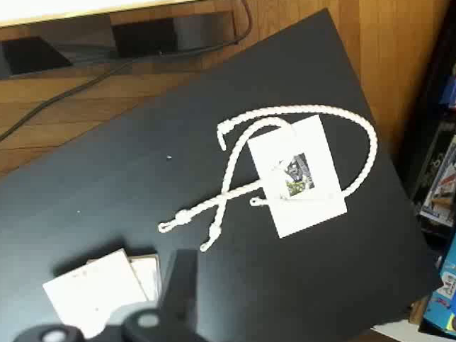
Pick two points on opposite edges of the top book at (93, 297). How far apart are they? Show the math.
Real size: about 13.8 cm
Edge pixels: (58, 315), (136, 276)
Size in the image = sqrt((136 - 58)^2 + (315 - 276)^2) = 87 px
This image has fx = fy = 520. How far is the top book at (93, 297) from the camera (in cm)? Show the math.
Distance = focal length * real size / size in the image = 520 * 13.8 / 87 = 82.5 cm
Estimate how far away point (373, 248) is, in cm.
94.3
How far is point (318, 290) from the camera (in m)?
0.938
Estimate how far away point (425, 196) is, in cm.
131.2
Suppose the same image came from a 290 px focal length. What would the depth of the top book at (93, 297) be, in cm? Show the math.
Distance = focal length * real size / size in the image = 290 * 13.8 / 87 = 46.0 cm
